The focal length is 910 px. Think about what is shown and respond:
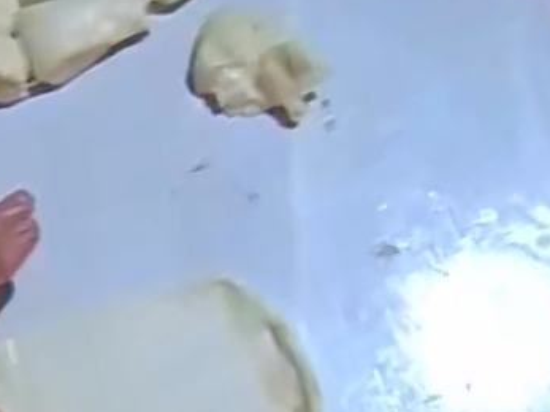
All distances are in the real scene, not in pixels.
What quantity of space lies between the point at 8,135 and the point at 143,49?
0.074 meters

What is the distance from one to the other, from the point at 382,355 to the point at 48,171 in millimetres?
169

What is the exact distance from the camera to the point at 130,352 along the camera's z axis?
0.374 m

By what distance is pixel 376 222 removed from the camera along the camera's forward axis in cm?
41.0

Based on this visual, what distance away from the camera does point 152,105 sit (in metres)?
0.422

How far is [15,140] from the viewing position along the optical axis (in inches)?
16.29

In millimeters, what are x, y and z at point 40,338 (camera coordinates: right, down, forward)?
(-97, 55, 373)

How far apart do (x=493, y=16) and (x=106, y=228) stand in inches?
8.31

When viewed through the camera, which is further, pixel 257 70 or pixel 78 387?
pixel 257 70

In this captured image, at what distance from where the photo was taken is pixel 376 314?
392mm

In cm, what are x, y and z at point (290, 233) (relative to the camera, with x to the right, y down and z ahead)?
(0.7, 1.3, 40.9)

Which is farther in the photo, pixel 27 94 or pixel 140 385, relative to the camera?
pixel 27 94

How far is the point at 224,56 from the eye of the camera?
1.386 feet

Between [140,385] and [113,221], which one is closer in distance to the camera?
[140,385]

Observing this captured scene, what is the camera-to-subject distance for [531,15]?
452mm

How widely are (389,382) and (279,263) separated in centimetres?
7.1

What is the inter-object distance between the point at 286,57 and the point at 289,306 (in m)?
0.115

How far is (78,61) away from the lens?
1.381 feet

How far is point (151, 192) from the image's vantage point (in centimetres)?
41.0

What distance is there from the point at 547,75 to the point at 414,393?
168mm

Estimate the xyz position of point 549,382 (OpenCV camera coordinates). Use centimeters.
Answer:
(11.5, 7.4, 38.6)
